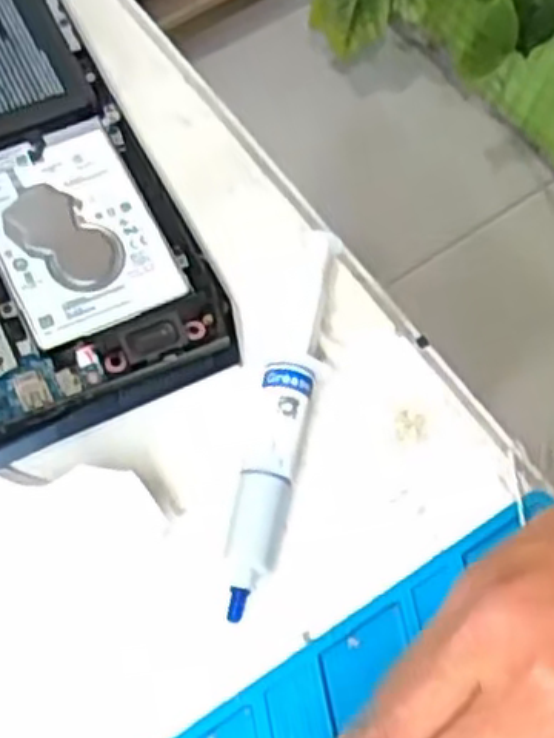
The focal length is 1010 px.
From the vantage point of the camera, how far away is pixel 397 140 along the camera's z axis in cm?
142.8

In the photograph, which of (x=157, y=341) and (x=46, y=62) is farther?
(x=46, y=62)

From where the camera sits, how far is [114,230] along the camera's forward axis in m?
0.434

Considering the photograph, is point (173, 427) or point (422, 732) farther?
point (173, 427)

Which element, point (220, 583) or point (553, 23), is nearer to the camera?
point (220, 583)

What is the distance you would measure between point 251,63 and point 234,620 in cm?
119.3

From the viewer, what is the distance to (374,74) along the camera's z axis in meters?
1.464

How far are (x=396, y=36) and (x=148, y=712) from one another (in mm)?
1260

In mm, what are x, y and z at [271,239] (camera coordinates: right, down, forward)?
(-3, -58, 460)

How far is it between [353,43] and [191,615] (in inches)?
42.81

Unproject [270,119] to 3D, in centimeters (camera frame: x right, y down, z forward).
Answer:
(-1.3, -34.1, 140.8)

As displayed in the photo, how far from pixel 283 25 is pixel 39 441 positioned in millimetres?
1212

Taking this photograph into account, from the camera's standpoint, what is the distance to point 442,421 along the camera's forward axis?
1.452 feet

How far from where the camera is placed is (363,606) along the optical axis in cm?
40.3

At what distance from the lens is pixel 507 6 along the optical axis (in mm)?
1102

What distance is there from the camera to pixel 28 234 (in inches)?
16.80

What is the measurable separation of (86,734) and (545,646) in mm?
178

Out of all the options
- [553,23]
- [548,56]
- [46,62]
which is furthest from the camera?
[548,56]

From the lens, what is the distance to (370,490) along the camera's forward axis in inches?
16.83

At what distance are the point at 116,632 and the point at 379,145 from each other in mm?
1131

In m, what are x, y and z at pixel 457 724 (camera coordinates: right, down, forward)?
(0.052, 0.104, 0.299)

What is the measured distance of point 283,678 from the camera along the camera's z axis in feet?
1.259

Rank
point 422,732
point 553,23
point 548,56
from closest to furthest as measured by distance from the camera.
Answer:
1. point 422,732
2. point 553,23
3. point 548,56
